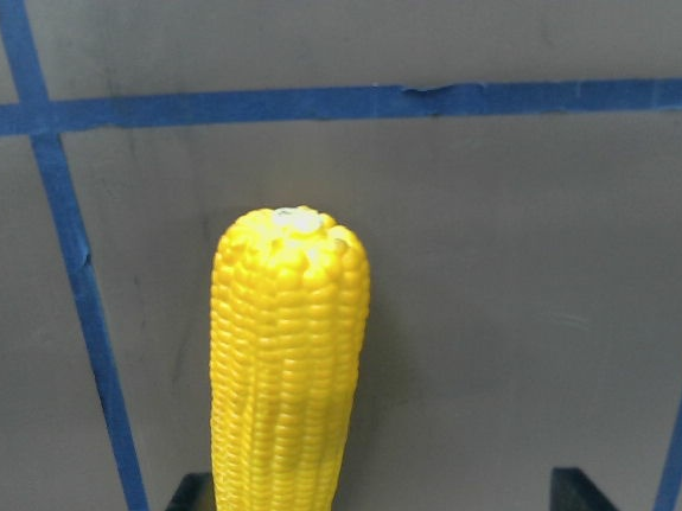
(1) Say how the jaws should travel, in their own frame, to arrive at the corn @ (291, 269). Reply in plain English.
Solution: To touch the corn, the robot must shift its gripper 2.5 cm left, 6.3 cm up and 0.2 cm forward.
